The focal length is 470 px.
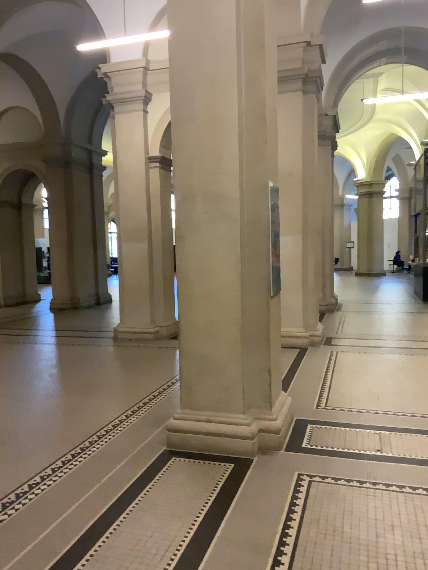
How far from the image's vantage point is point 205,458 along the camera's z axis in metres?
3.49

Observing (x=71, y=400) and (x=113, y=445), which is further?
(x=71, y=400)

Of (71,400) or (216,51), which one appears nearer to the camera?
(216,51)

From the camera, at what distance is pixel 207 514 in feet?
9.10

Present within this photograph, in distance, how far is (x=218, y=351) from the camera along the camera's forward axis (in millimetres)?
3691

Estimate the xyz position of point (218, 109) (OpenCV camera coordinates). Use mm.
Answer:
(40, -1273, 3553)

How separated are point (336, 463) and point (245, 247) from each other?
1.70 metres

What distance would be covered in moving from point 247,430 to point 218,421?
244mm

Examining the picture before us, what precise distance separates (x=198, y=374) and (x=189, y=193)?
4.65 ft

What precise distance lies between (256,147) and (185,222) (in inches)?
31.3

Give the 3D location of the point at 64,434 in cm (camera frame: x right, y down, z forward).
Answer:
(-125, 131, 398)

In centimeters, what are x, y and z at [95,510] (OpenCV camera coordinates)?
(-70, 139, 284)

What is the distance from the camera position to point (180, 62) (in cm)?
363

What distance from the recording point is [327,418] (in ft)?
13.7

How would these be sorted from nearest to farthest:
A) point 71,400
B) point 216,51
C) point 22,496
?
1. point 22,496
2. point 216,51
3. point 71,400

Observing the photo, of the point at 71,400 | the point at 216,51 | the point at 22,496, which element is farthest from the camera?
the point at 71,400

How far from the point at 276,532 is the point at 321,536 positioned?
237 millimetres

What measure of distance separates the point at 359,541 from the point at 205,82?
3.17 meters

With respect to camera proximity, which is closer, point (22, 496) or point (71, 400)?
point (22, 496)

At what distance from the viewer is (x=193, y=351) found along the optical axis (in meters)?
3.75

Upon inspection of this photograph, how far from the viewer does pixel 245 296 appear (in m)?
3.69

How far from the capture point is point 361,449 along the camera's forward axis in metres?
3.57

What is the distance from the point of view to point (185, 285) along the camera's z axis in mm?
3740
